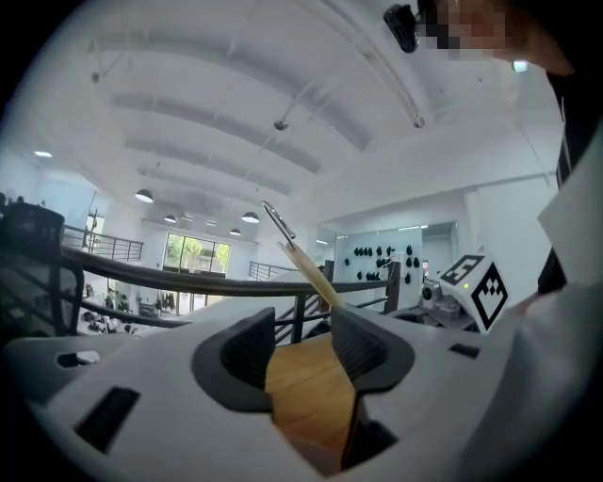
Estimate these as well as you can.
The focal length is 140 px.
Please report the distance between the lens and the spot at pixel (x=342, y=273).
Answer: 4.87m
What distance separates the spot at pixel (x=264, y=295) from the camera?
Answer: 0.70m
What's the depth to the spot at pixel (x=220, y=253)?
Answer: 6.21m
Which one is closer up, the spot at pixel (x=262, y=172) or the spot at pixel (x=389, y=178)?
Answer: the spot at pixel (x=389, y=178)
How far are the spot at pixel (x=342, y=273) and the spot at pixel (x=257, y=112) from each other?
Answer: 5.09m
Is the spot at pixel (x=257, y=112) at less than 1m from the camera? Answer yes or no.
Answer: no
